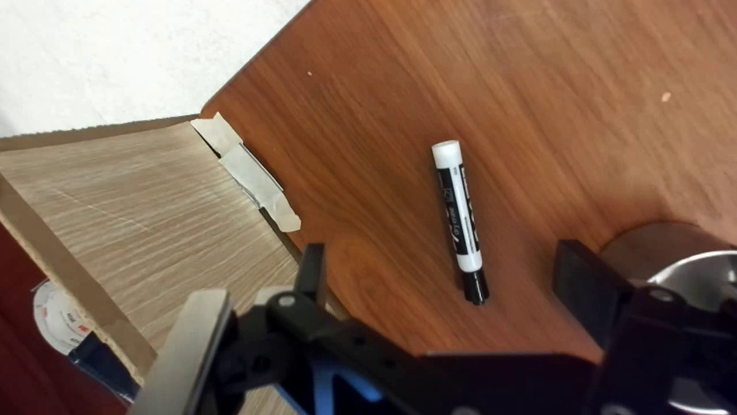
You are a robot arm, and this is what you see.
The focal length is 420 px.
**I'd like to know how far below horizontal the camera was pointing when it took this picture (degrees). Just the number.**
70

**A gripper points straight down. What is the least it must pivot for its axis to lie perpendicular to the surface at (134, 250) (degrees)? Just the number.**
89

